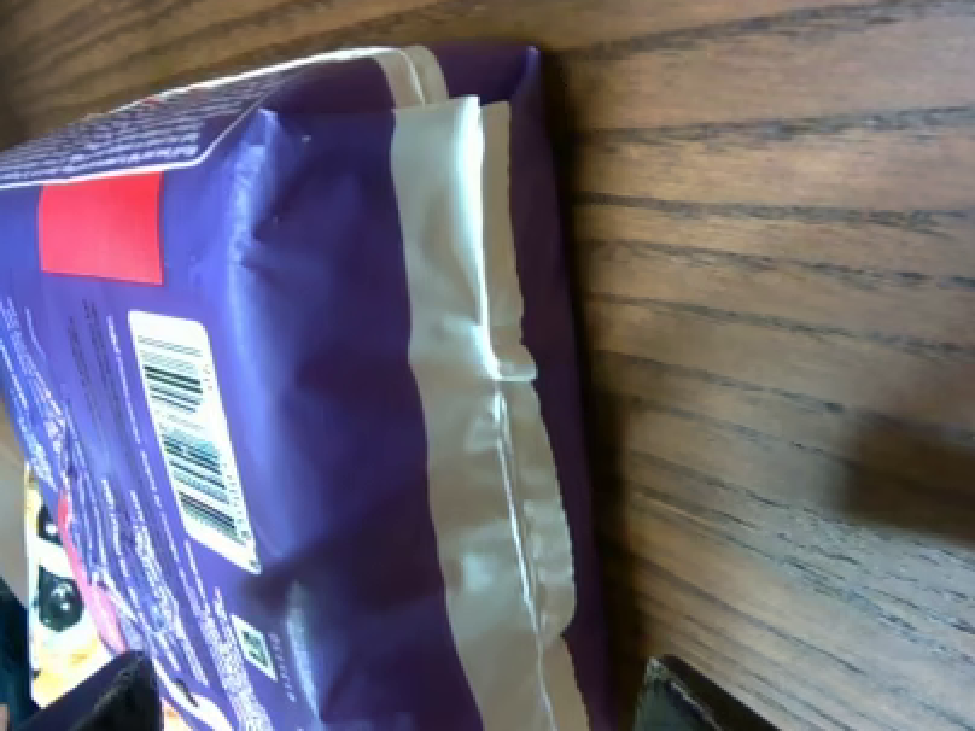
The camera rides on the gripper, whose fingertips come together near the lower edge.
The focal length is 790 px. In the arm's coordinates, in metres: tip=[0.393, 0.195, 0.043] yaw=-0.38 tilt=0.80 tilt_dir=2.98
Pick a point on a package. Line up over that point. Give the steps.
Package: pixel (305, 483)
Going straight down, the gripper lands at: (484, 619)
Offset right in the image: about -0.015 m
Offset up in the image: about 0.024 m
Image right, in the arm's axes = (cos(yaw), sin(yaw)) = (cos(-0.38), sin(-0.38)) = (0.929, -0.371)
Image up, in the arm's axes = (-sin(yaw), cos(yaw)) = (0.371, 0.929)
Move = offset right * image right + offset up * image up = -0.015 * (0.929, -0.371) + 0.024 * (0.371, 0.929) = (-0.005, 0.028) m
Goal = tip + move = (0.393, 0.195) + (-0.005, 0.028) = (0.388, 0.223) m
Distance to move = sqrt((-0.005)^2 + 0.028^2) = 0.028 m
Already lined up (within 0.02 m)? 0.028 >= 0.02, so no
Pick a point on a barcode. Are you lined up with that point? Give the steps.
Barcode: pixel (184, 430)
Going straight down, the gripper lands at: (484, 619)
Offset right in the image: about -0.036 m
Offset up in the image: about 0.023 m
Image right, in the arm's axes = (cos(yaw), sin(yaw)) = (cos(-0.38), sin(-0.38)) = (0.929, -0.371)
Image up, in the arm's axes = (-sin(yaw), cos(yaw)) = (0.371, 0.929)
Move = offset right * image right + offset up * image up = -0.036 * (0.929, -0.371) + 0.023 * (0.371, 0.929) = (-0.025, 0.035) m
Goal = tip + move = (0.393, 0.195) + (-0.025, 0.035) = (0.368, 0.230) m
Distance to move = sqrt((-0.025)^2 + 0.035^2) = 0.043 m
Lined up (within 0.02 m)? 0.043 >= 0.02, so no
